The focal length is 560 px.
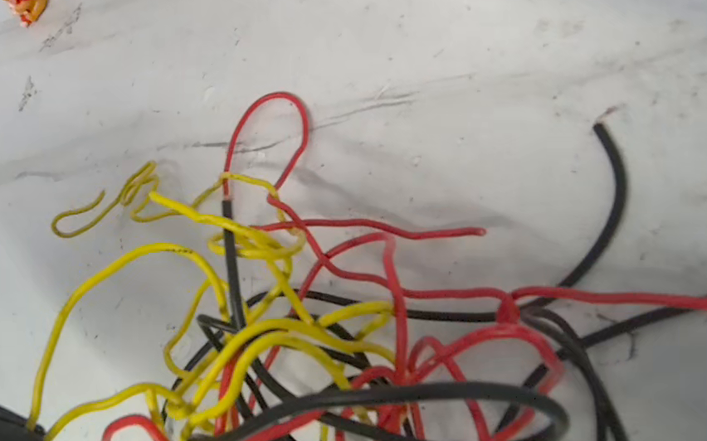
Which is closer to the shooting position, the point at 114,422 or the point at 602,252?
the point at 602,252

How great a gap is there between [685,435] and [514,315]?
0.166 ft

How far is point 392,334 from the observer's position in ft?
0.736

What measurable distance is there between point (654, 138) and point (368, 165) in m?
0.096

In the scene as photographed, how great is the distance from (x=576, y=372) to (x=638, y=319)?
24mm

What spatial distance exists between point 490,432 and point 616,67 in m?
0.128

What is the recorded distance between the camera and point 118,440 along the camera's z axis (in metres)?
0.253

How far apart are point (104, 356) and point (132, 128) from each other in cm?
12.6

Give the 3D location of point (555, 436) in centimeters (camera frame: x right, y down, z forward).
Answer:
(5.4, 5.8, 18.9)

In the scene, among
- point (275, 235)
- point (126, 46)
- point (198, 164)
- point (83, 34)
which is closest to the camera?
point (275, 235)

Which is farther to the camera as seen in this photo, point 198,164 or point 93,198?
point 93,198

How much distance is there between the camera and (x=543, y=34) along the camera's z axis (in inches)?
9.64

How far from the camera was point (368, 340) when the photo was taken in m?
0.226

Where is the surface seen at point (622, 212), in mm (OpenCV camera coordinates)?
(83, -3, 217)

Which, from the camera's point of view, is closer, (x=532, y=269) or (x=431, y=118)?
(x=532, y=269)

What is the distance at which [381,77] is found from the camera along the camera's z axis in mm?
264

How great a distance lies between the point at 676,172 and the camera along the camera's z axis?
0.216m

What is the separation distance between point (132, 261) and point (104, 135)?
0.088m

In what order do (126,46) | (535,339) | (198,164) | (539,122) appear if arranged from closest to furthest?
(535,339)
(539,122)
(198,164)
(126,46)

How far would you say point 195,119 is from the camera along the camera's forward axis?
0.976 feet

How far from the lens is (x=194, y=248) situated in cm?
27.2

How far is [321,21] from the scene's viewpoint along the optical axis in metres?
0.286

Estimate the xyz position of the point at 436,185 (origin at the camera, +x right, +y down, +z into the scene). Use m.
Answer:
(0.029, -0.014, 0.241)
